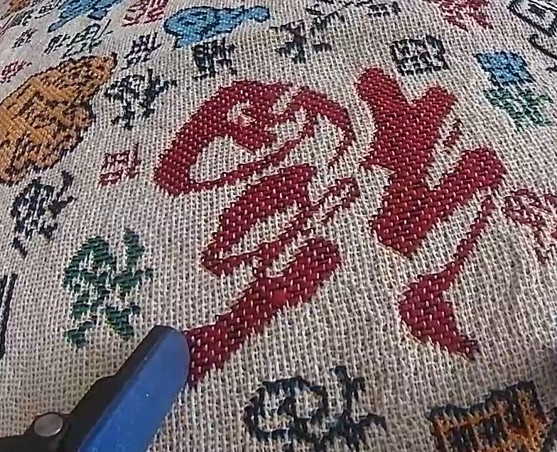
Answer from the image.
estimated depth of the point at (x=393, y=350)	108 mm
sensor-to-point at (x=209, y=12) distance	225 mm
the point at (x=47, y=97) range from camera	207 mm
